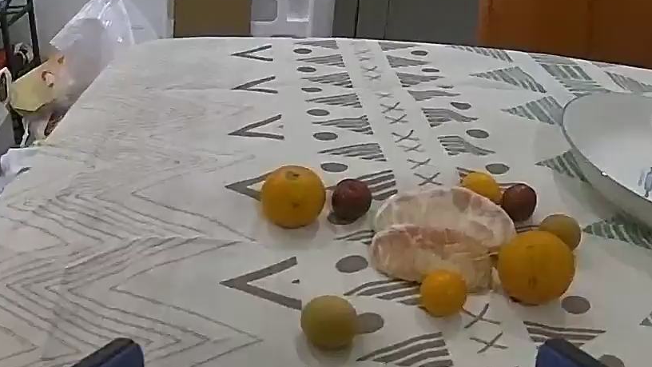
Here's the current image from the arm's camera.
> After a horizontal flip of the image, would the yellow-green fruit @ (x=327, y=322) sit on the right side of the peeled pomelo? Return JSON.
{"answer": "yes"}
> If the photo were cut vertically halfway between the peeled pomelo and the yellow-green fruit @ (x=327, y=322), would the yellow-green fruit @ (x=327, y=322) be on the left or right piece? Return JSON.
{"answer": "left"}
> Moving the rack @ (x=24, y=11) away from the photo's centre by pushing: which side is the pusher on, left or right? Return JSON.
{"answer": "right"}
